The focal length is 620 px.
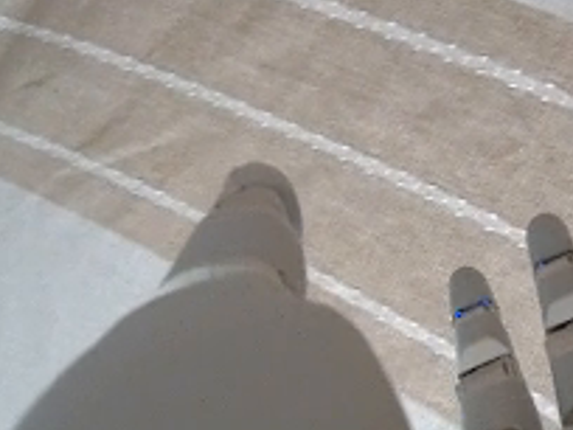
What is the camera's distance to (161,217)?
0.661 metres

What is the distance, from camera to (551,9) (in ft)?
1.482

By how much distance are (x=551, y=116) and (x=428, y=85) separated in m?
0.106

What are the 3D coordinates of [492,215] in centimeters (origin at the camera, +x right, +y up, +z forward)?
(16.2, 0.1, 47.0)

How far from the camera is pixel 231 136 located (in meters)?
0.617

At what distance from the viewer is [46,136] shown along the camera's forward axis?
0.755m

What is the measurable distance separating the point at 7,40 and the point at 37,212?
17.3 cm

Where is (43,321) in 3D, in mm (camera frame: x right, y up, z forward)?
(-241, -108, 751)

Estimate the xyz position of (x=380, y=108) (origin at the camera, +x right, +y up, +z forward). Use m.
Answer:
(0.082, 0.082, 0.532)

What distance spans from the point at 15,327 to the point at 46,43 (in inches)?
10.94

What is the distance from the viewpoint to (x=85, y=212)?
71.9 cm

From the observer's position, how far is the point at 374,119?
0.534 metres

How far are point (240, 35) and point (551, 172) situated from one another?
1.023 feet

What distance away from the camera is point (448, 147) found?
49.4 centimetres

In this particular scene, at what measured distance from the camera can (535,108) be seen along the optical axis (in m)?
0.454

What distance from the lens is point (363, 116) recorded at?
540mm
